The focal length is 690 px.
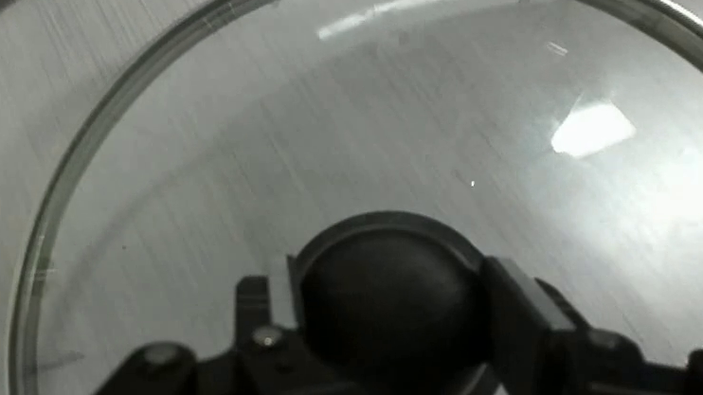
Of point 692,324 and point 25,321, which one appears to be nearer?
point 25,321

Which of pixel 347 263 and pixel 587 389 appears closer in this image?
pixel 587 389

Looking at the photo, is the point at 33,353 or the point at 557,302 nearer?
the point at 557,302

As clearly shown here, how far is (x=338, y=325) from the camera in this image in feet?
0.53

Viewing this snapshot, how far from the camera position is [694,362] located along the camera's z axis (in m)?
0.13

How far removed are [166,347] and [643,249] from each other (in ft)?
0.69

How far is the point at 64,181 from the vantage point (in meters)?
0.23

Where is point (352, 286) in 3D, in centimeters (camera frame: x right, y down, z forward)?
(0.0, 2.1, 16.4)

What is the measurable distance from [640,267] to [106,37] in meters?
0.26

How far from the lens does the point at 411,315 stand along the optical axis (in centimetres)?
16.1

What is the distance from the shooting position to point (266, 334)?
0.12m

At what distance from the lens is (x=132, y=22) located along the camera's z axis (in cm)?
33.6

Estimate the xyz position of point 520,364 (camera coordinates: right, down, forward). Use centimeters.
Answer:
(3.5, 3.5, 14.9)

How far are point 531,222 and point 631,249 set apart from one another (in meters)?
0.04

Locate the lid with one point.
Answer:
(240,138)

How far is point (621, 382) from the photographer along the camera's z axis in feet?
0.39

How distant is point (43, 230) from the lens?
22.0cm

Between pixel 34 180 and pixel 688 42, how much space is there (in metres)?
0.26
